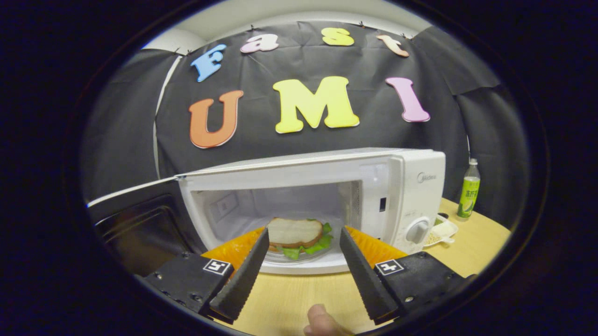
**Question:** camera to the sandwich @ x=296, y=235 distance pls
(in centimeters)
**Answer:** Roughly 29 cm.

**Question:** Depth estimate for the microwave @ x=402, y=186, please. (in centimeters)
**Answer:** I'd say 15 cm.

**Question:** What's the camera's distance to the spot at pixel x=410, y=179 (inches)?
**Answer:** Close to 6 in.

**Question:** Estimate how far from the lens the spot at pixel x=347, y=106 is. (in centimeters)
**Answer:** That's 56 cm.

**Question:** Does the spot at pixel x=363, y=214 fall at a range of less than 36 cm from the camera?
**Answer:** yes

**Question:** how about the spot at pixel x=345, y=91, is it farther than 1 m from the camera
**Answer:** no

